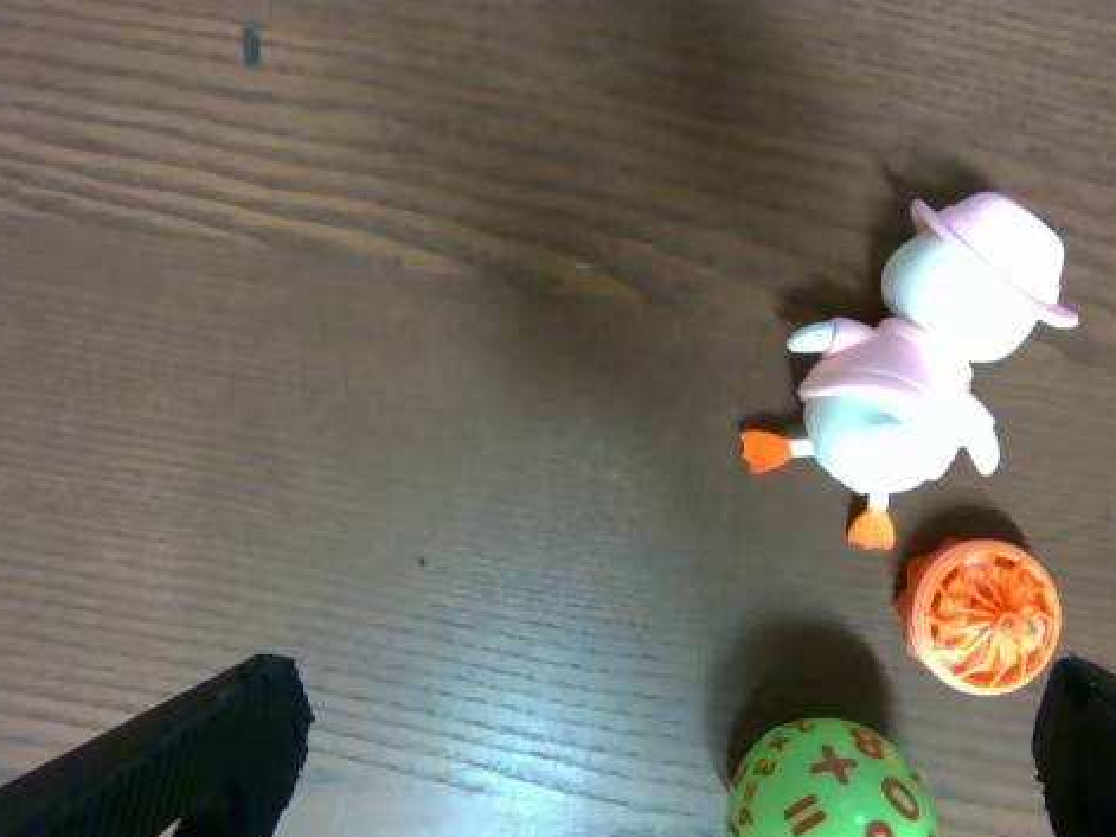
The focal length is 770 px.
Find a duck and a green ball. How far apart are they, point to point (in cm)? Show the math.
Duck: at (896, 413), depth: about 23.4 cm
Green ball: at (828, 790), depth: about 22.0 cm
Gap in the image plane: about 11.1 cm
Depth gap = 23.4 - 22.0 = 1.4 cm
Straight-line distance = sqrt(gap in the image plane^2 + depth gap^2) = sqrt(11.1^2 + 1.4^2) = 11.2 cm
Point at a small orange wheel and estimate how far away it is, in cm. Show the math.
Location: (975, 605)
Opposite edges: (901, 617), (1060, 617)
Size in the image = 1060 - 901 = 159 px
Physical size: about 5.3 cm
Distance = focal length * physical size / size in the image = 770 * 5.3 / 159 = 25.7 cm
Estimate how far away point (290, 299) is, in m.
0.27
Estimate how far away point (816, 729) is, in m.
0.24
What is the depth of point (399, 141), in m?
0.28
